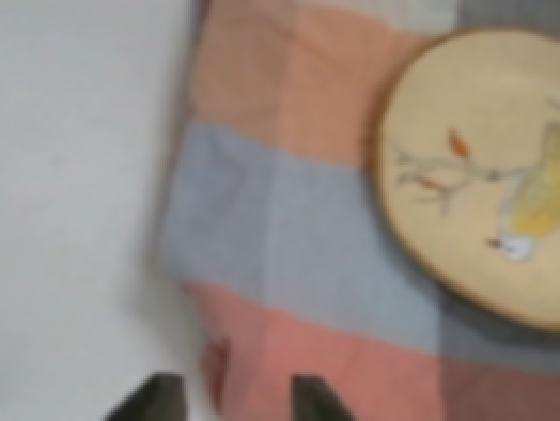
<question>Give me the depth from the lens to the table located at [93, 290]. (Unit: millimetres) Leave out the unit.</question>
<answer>415</answer>
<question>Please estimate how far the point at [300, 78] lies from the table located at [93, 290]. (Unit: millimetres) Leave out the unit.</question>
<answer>172</answer>
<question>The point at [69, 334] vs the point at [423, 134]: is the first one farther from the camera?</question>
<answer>no</answer>
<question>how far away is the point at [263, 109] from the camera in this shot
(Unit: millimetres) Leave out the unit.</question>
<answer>465</answer>
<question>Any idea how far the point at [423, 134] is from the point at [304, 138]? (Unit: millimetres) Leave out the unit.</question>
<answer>71</answer>
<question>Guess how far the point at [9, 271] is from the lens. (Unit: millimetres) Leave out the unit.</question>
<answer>411</answer>
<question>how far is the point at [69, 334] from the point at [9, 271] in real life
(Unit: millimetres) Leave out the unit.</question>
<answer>46</answer>
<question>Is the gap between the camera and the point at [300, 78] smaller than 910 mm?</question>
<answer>yes</answer>
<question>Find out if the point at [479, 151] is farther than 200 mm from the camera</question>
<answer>yes</answer>
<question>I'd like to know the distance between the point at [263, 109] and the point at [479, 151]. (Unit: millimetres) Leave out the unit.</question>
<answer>131</answer>
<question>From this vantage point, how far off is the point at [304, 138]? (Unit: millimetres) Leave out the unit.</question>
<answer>469</answer>
